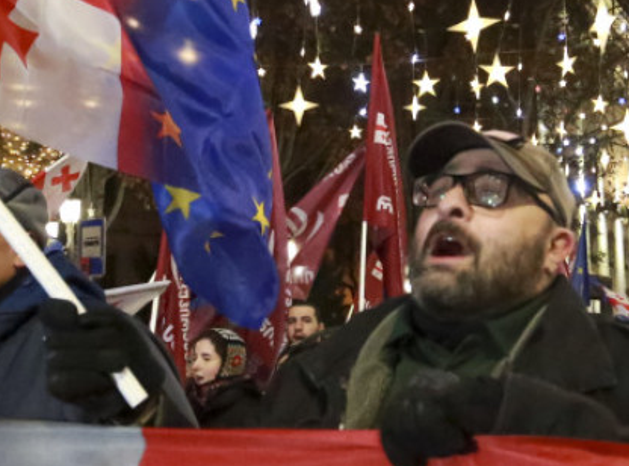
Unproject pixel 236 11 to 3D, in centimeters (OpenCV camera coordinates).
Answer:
(-26, -75, 471)

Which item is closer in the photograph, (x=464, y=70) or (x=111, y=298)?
(x=111, y=298)

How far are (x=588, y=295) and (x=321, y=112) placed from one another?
17.4m

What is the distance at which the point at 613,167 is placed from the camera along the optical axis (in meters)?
46.7

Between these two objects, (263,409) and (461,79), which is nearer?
(263,409)

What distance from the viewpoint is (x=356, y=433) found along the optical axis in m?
2.48

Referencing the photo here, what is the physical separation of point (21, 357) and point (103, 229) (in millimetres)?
11889

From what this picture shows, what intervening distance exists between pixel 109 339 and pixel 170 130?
1645 mm

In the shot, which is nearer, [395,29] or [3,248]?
[3,248]

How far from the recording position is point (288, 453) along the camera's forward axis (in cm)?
253

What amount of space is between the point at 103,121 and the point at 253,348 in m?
5.58

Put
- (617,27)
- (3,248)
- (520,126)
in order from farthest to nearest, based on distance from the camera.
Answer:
1. (617,27)
2. (520,126)
3. (3,248)

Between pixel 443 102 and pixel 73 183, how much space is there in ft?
69.3

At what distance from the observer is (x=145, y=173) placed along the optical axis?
431cm

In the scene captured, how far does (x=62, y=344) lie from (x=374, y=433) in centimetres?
70

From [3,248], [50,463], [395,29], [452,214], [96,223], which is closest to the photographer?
[50,463]

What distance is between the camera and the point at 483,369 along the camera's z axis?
3120mm

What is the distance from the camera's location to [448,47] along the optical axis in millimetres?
29256

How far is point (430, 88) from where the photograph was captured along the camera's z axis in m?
23.8

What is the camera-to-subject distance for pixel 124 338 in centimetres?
286

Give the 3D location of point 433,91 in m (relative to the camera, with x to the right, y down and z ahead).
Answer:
(2.24, -2.67, 26.37)

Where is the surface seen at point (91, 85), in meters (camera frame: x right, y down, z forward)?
(-0.68, -0.45, 4.24)

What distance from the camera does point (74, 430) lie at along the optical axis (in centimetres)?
270
